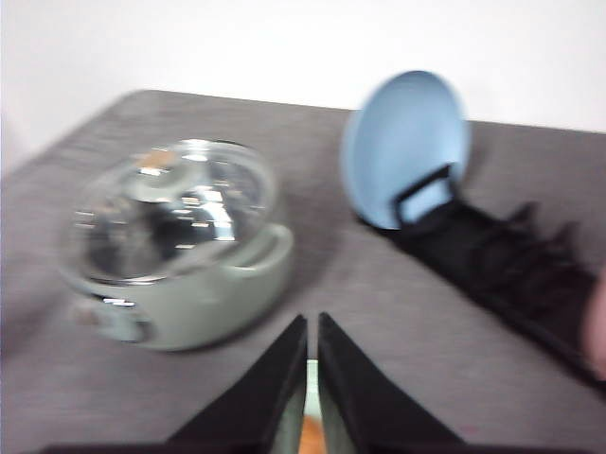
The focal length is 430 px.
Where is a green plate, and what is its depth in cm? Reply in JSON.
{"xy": [312, 377], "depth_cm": 11.2}
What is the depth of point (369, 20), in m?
0.73
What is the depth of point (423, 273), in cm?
53.1
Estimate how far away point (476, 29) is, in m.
0.66
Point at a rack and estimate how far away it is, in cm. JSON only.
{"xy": [502, 265], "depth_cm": 50.0}
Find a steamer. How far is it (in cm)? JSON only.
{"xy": [175, 246], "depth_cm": 57.9}
